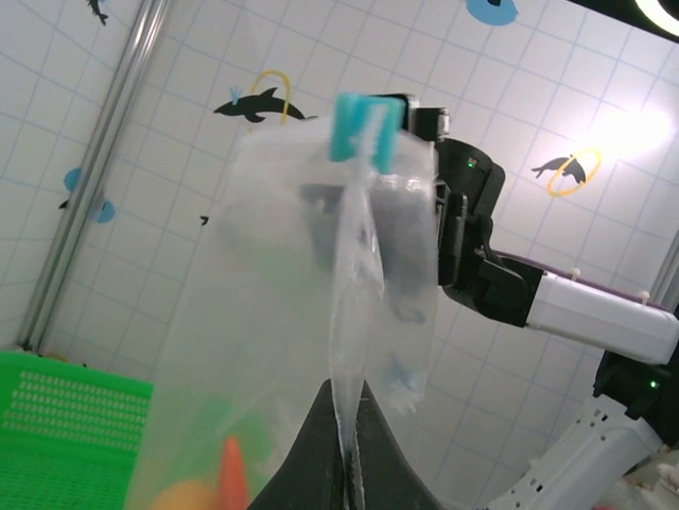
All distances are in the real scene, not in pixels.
Q: distance between the spot at pixel 519,71 and the spot at pixel 62,295?
Answer:
0.949 metres
Q: distance between the spot at pixel 566,402 and the spot at pixel 514,293?
Answer:
0.548 metres
Q: distance between the spot at pixel 18,57 and the spot at pixel 633,238?
Answer:
1.029 metres
Checking: how far is the spot at pixel 519,71 from my camera right now?
Answer:
0.756 metres
Answer this for the image: the spot at pixel 566,402 closer to the camera than the spot at pixel 18,57? (Y/N)
Answer:
N
